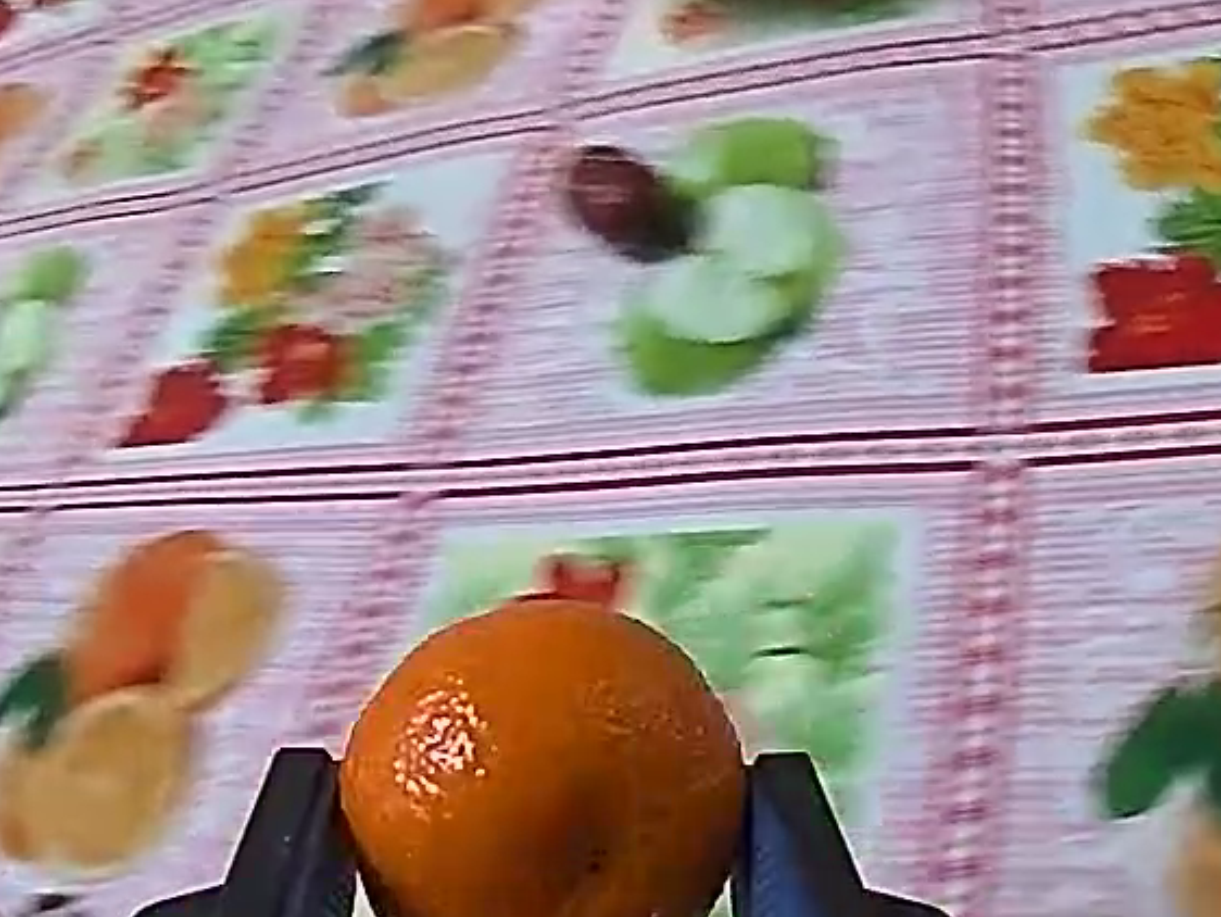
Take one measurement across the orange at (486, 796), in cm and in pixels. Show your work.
Physical size: about 3.5 cm
Opposite edges: (342, 796), (741, 796)
Apparent size = 741 - 342 = 399 px
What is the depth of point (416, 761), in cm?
11.0
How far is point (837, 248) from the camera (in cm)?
28.0
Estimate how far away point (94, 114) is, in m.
0.500
